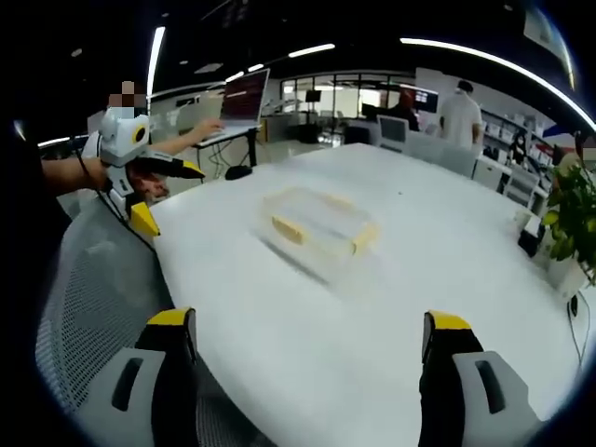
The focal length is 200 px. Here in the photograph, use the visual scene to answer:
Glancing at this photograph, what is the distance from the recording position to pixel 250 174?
63.9 centimetres

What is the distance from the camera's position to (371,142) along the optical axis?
12.799 ft

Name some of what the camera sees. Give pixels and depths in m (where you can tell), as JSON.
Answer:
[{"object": "container", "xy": [318, 223]}, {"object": "laptop", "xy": [244, 98], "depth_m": 0.680}]

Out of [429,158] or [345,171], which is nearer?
[345,171]

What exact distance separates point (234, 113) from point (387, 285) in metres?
0.877

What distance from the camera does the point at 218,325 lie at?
0.677 feet

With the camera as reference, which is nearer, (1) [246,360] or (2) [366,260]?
(1) [246,360]

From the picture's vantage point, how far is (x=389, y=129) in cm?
201.5

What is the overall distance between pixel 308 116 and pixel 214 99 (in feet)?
9.554

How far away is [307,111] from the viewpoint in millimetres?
5012

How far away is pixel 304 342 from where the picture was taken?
19.6cm

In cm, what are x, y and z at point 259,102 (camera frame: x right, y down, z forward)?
(-17.8, -47.3, 63.3)

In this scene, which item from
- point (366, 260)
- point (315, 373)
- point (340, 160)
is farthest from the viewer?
point (340, 160)

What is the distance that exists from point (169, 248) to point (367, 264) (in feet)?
1.203

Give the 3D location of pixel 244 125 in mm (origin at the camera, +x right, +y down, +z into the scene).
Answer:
(-252, -414, 703)

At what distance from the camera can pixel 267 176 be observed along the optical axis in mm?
613

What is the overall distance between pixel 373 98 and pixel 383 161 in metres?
4.769

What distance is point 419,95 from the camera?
231.0 cm
